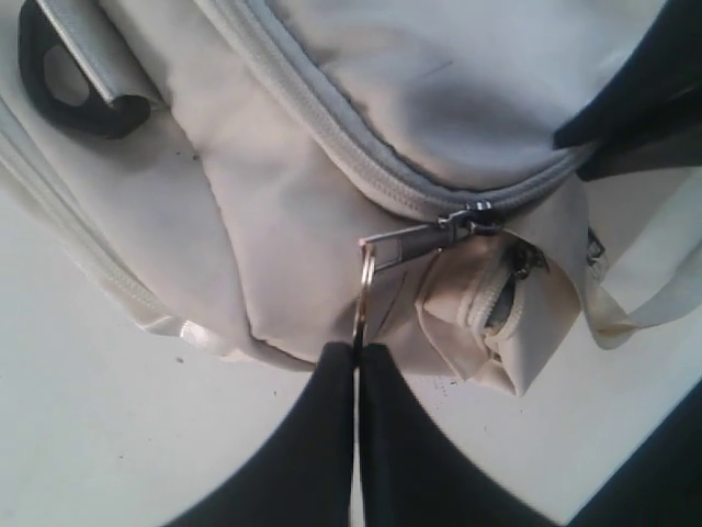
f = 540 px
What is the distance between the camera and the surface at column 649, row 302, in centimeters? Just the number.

28.7

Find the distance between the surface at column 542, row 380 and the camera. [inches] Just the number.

11.8

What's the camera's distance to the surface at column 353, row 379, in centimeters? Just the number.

9.8

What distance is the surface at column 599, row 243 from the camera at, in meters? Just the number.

0.279

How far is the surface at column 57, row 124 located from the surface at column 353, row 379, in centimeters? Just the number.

11.9

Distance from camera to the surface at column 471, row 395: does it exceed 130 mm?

yes

